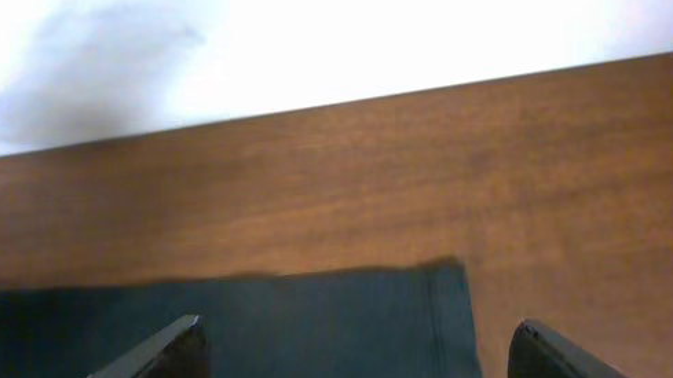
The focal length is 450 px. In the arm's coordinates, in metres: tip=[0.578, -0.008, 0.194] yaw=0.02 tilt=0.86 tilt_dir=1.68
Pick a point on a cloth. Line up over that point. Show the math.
Cloth: at (344, 345)
Going straight down, the gripper lands at: (390, 365)
Offset right in the image ≈ -0.030 m
Offset up in the image ≈ 0.012 m
Image right, in the arm's axes = (cos(yaw), sin(yaw)) = (cos(0.02), sin(0.02)) = (1.000, 0.020)
Image up, in the arm's axes = (-sin(yaw), cos(yaw)) = (-0.020, 1.000)
Move = offset right × image right + offset up × image up = -0.030 × (1.000, 0.020) + 0.012 × (-0.020, 1.000) = (-0.030, 0.011) m
Goal = tip + move = (0.578, -0.008) + (-0.030, 0.011) = (0.548, 0.003) m
Length of the move = √((-0.030)² + 0.011²) = 0.032 m
Lined up to begin with (within 0.02 m)? 0.032 ≥ 0.02, so no
